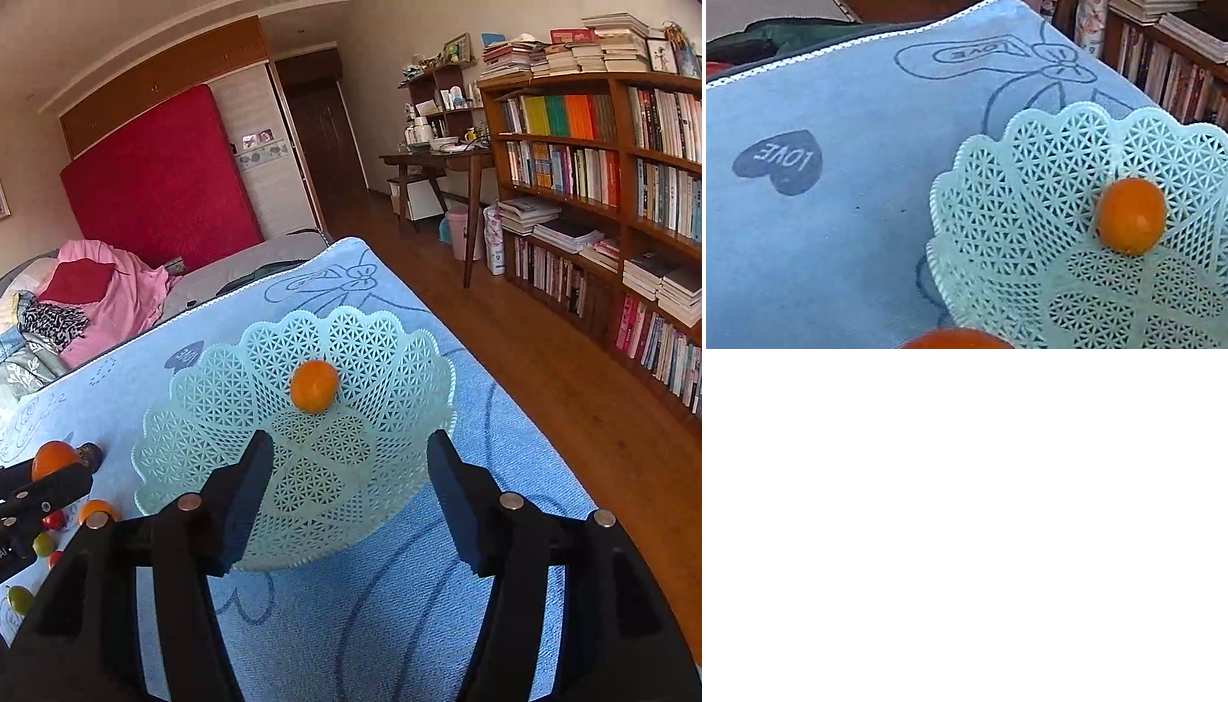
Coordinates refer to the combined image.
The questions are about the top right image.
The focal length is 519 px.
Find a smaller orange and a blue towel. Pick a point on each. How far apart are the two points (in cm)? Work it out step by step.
Smaller orange: at (1131, 215), depth ≈ 26.5 cm
Blue towel: at (711, 239), depth ≈ 29.1 cm
Offset in the image plane ≈ 24.3 cm
Depth offset = 29.1 - 26.5 = 2.6 cm
Distance = √(offset in the image plane² + depth offset²) = √(24.3² + 2.6²) = 24.4 cm
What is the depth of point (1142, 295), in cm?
25.5
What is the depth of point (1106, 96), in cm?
39.2
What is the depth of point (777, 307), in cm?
25.9
